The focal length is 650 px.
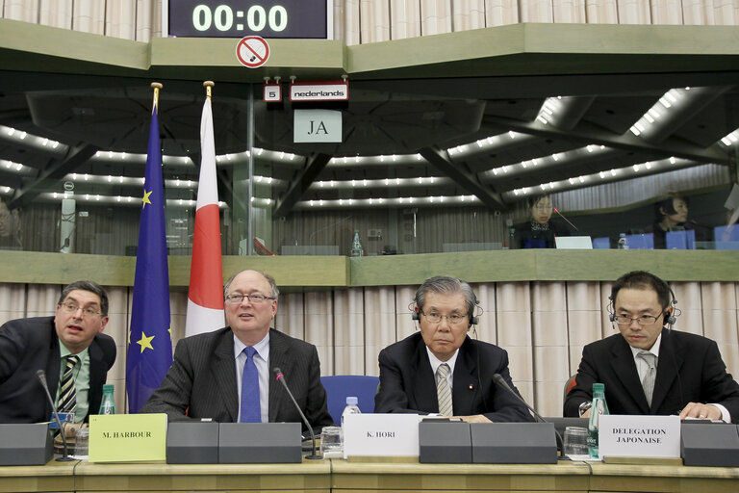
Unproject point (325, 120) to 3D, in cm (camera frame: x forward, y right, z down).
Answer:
(471, -32, -91)

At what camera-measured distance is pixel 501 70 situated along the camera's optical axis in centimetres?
463

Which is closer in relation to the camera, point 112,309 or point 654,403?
point 654,403

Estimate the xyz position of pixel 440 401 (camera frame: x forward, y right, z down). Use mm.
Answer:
(2672, 290, 632)

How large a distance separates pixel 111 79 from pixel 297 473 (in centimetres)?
383

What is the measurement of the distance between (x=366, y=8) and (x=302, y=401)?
3140mm

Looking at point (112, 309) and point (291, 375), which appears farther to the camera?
point (112, 309)

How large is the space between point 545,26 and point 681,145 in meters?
1.28

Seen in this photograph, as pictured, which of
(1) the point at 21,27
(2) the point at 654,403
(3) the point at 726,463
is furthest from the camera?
(1) the point at 21,27

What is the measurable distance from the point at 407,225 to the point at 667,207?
1.78 m

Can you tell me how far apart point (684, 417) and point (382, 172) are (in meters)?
2.83

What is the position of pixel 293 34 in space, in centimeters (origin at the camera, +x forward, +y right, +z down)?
(450, -52, -146)

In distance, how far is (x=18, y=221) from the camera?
4.36m

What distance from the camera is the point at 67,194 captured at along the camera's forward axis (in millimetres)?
4477

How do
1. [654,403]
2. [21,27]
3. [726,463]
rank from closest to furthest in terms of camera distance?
[726,463], [654,403], [21,27]

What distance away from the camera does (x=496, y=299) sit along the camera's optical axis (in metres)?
4.45

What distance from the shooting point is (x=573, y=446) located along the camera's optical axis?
2.04m

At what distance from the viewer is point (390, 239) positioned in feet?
15.1

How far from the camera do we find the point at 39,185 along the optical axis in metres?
4.45

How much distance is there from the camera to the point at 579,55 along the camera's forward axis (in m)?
4.36

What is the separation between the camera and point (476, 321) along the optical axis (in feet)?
9.05

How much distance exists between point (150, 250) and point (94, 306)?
1.25 metres

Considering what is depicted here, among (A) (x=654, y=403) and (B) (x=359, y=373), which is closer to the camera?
(A) (x=654, y=403)
